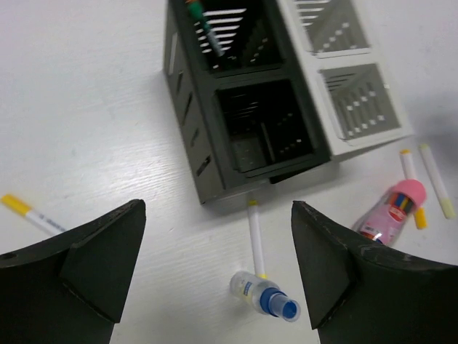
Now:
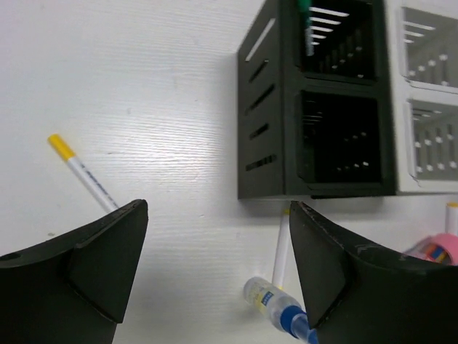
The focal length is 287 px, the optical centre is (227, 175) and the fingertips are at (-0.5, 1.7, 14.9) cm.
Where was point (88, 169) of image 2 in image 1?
[48, 217]
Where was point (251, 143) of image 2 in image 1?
[193, 150]
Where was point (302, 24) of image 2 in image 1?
[202, 30]
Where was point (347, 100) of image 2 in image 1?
[262, 87]
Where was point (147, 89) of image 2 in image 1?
[86, 127]
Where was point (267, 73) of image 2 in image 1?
[185, 82]
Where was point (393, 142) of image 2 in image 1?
[316, 114]
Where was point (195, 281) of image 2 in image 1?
[181, 293]
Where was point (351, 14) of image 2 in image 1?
[248, 8]
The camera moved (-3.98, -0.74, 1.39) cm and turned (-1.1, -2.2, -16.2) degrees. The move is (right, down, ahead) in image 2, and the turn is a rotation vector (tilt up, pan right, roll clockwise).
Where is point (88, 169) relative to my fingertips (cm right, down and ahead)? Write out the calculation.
Match in image 1: (48, 217)
Lens distortion: small
Corrected for the turn = (48, 217) rotated by (1.1, 2.2, 16.2) degrees = (59, 162)
Parallax in x = 59 - 88 = -29 px
Pixels from centre = 59 - 227 = -168 px
Depth = (focal length * move right - pixels from centre * move ahead) / parallax = (287 * (-3.98) - (-168) * 1.39) / (-29) = (-1142.26 - (-233.52)) / (-29) = -908.74 / (-29) = 31.3 cm
Right of the camera ≈ -15.3 cm
Down from the camera ≈ -0.7 cm
From the fingertips = (right, down, depth) - fingertips = (-15.3, -0.7, 31.3) - (-0.5, 1.7, 14.9) = (-14.8, -2.4, 16.4) cm
Would the fingertips close on that exact spot? no
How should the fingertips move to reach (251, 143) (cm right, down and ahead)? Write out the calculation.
Match in image 1: (193, 150)
Lens distortion: small
Corrected for the turn = (193, 150) rotated by (1.1, 2.2, 16.2) degrees = (213, 138)
Parallax in x = 213 - 251 = -38 px
Pixels from centre = 213 - 227 = -14 px
Depth = (focal length * move right - pixels from centre * move ahead) / parallax = (287 * (-3.98) - (-14) * 1.39) / (-38) = (-1142.26 - (-19.46)) / (-38) = -1122.8 / (-38) = 29.5 cm
Right of the camera = (x - centre x) * depth / focal length = (251 - 227) * 29.5 / 287 = 2.5 cm
Down from the camera = (y - centre y) * depth / focal length = (143 - 175) * 29.5 / 287 = -3.3 cm
From the fingertips = (right, down, depth) - fingertips = (2.5, -3.3, 29.5) - (-0.5, 1.7, 14.9) = (3.0, -5.0, 14.6) cm
Would the fingertips close on that exact spot? no
